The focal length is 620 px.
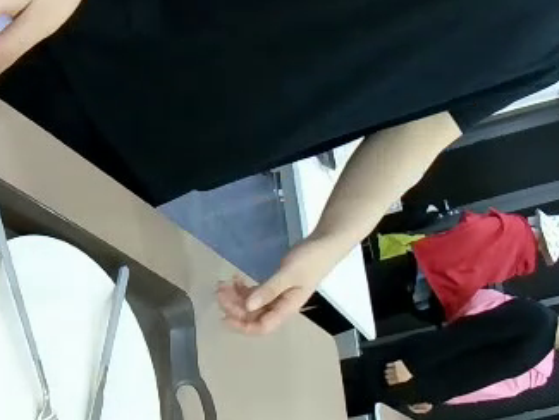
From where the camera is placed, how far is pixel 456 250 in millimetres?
2680

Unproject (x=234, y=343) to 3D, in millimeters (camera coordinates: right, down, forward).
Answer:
(-59, 179, 824)

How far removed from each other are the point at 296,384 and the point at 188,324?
0.39m

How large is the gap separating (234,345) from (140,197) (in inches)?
9.40

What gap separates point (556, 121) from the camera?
13.131ft

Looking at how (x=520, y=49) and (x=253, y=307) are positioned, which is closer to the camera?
(x=520, y=49)

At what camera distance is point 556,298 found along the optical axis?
11.804 ft

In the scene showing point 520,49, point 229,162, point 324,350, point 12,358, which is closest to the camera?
point 12,358

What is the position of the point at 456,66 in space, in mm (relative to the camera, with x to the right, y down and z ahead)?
(184, -150, 620)

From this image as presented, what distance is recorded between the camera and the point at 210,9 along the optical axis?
1.854ft

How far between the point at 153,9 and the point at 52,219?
231mm

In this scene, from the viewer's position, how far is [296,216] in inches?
56.81

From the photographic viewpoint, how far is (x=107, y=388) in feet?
1.66

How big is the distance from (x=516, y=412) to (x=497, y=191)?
142.1cm

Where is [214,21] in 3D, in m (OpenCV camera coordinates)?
(-0.058, -0.179, 0.571)

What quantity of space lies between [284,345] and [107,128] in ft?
1.66

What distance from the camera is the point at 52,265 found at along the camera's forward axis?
481 millimetres

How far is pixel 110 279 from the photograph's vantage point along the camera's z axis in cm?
54.6

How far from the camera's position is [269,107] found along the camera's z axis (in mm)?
636

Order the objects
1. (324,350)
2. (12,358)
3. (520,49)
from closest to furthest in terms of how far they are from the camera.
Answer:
(12,358), (520,49), (324,350)

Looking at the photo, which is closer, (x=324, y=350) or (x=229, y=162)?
(x=229, y=162)

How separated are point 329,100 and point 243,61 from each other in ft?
0.33
